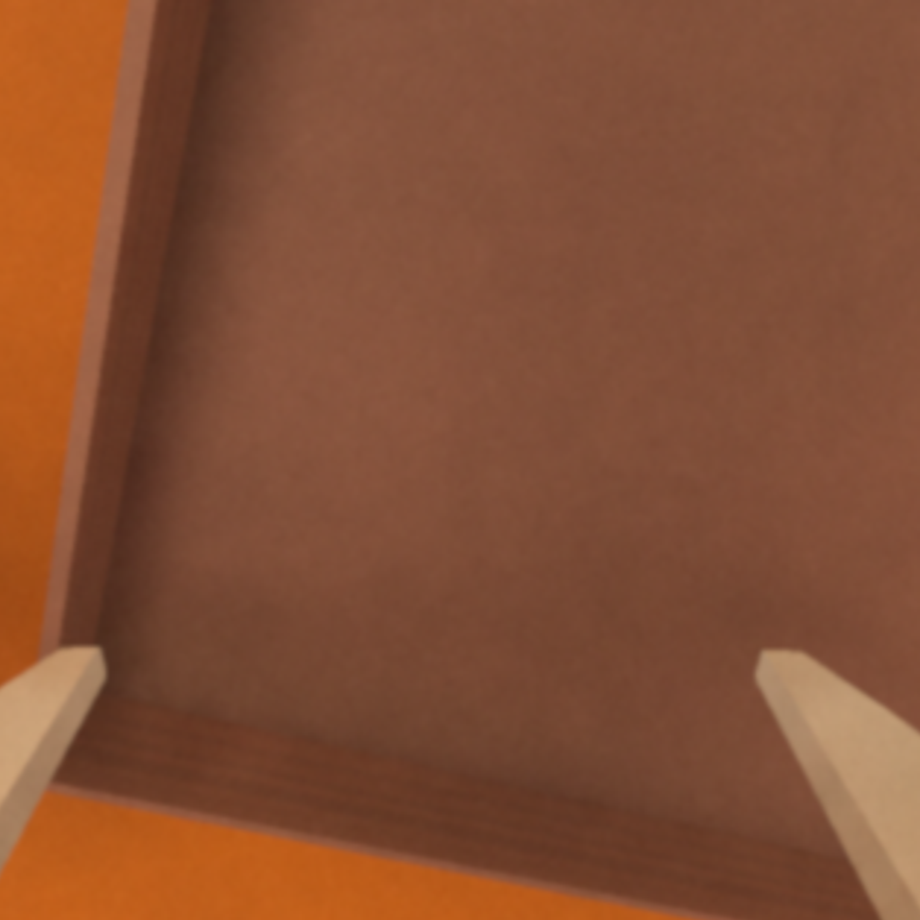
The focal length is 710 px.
Say how far the tool tip is from pixel (x=288, y=754). (in cm) Just the number. -> 5.2
How far must the end effector move forward until its tips are level with the tray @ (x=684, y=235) (cm)? Just the number. -> 2.2
Tell me the horizontal and vertical moves to align the end effector with the tray. (in cm) -> right: 3.0, then up: 4.6
